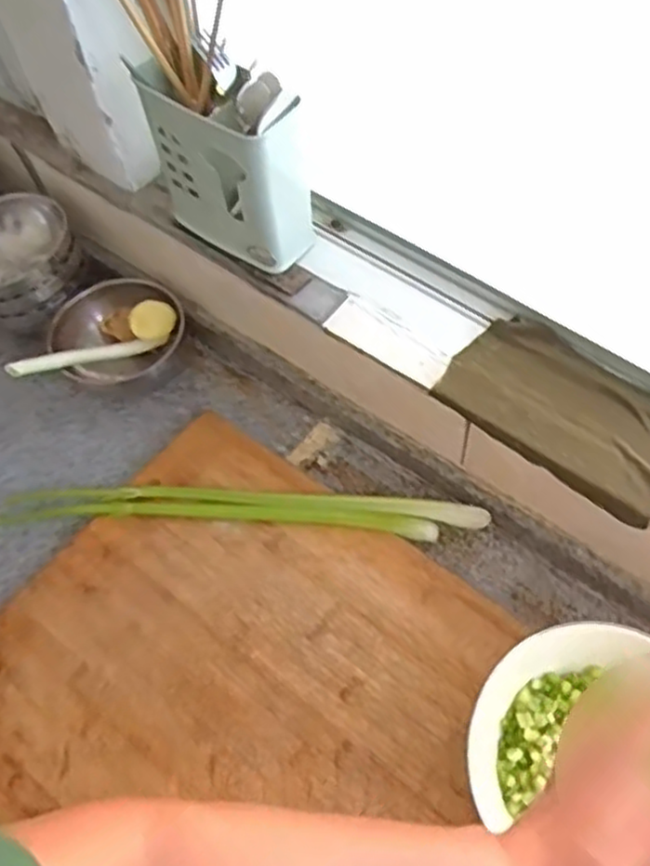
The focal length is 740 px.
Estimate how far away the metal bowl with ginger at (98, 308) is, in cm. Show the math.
Edges: (46, 334), (184, 334)
Actual size ≈ 15.6 cm
Apparent size = 184 - 46 = 138 px
Depth = focal length * actual size / apparent size = 740 * 15.6 / 138 = 83.7 cm
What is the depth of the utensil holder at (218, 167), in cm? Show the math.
Edges: (124, 60), (292, 265)
Actual size ≈ 24.4 cm
Apparent size = sqrt((292 - 124)^2 + (265 - 60)^2) = 265 px
Depth = focal length * actual size / apparent size = 740 * 24.4 / 265 = 68.1 cm
